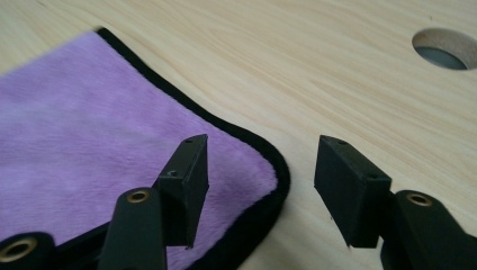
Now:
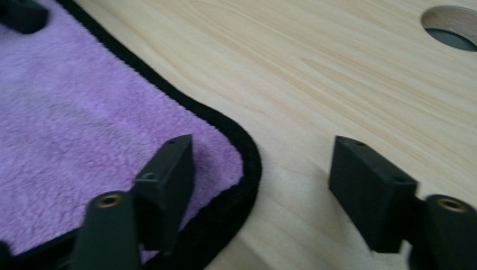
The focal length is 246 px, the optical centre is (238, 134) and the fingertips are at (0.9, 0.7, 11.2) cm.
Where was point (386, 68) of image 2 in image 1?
[384, 87]
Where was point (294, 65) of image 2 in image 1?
[305, 87]
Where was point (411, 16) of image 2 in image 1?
[403, 38]
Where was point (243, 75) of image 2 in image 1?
[262, 97]
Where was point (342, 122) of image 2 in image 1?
[349, 136]
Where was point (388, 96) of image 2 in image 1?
[387, 112]
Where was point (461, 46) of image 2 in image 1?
[449, 63]
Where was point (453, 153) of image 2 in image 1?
[442, 160]
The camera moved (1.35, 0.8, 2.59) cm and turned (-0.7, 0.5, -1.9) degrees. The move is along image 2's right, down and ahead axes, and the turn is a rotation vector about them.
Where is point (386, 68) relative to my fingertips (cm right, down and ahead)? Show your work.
In image 1: (384, 87)
Lens distortion: small
With the camera's turn undone = (384, 87) rotated by (0.7, -0.5, 1.9) degrees = (383, 89)
Parallax in y = 89 − 68 = 21 px
Pixels from centre = 89 − 134 = -45 px
Depth = (focal length × move down − pixels from centre × move ahead) / parallax = (246 × 0.8 − (-45) × 2.59) / 21 = (196.8 − (-116.55)) / 21 = 313.35 / 21 = 14.9 cm
Right of the camera ≈ 9.1 cm
Down from the camera ≈ -4.1 cm
From the fingertips = (right, down, depth) − fingertips = (9.1, -4.1, 14.9) − (0.9, 0.7, 11.2) = (8.2, -4.8, 3.7) cm
Between the fingers? no
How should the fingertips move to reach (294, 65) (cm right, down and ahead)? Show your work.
In image 1: (305, 87)
Lens distortion: small
With the camera's turn undone = (305, 87) rotated by (0.7, -0.5, 1.9) degrees = (304, 86)
Parallax in y = 86 − 65 = 21 px
Pixels from centre = 86 − 134 = -48 px
Depth = (focal length × move down − pixels from centre × move ahead) / parallax = (246 × 0.8 − (-48) × 2.59) / 21 = (196.8 − (-124.32)) / 21 = 321.12 / 21 = 15.3 cm
Right of the camera = (x − centre x) × depth / focal length = (294 − 238) × 15.3 / 246 = 3.5 cm
Down from the camera = (y − centre y) × depth / focal length = (65 − 134) × 15.3 / 246 = -4.3 cm
From the fingertips = (right, down, depth) − fingertips = (3.5, -4.3, 15.3) − (0.9, 0.7, 11.2) = (2.6, -5.0, 4.1) cm
Between the fingers? no
